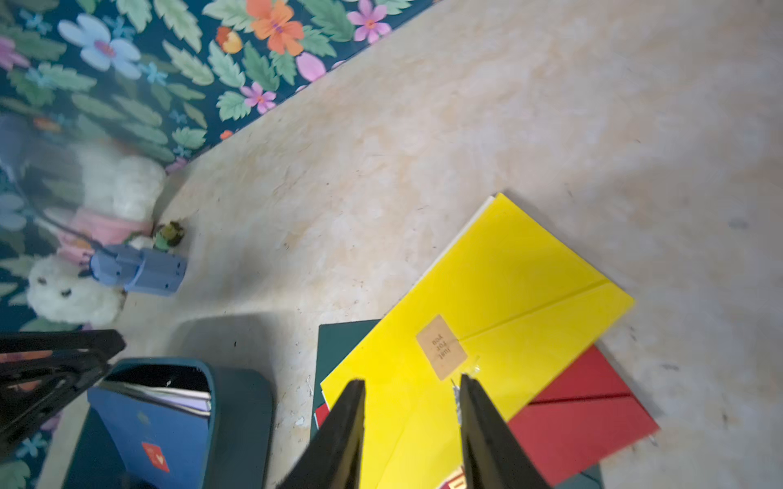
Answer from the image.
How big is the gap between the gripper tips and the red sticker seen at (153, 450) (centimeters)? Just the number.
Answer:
33.6
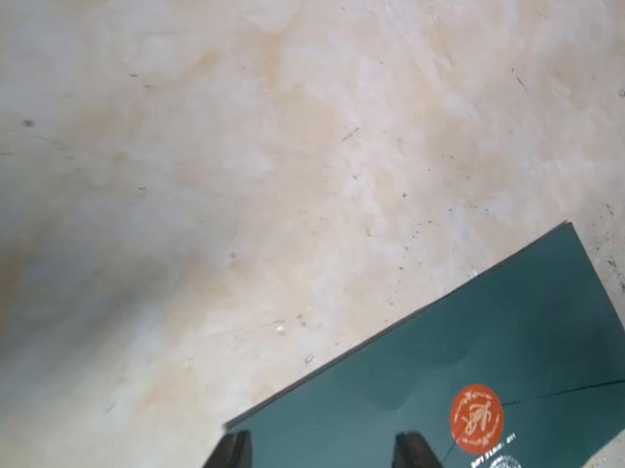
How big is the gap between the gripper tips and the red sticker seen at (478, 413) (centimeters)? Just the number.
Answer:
14.2
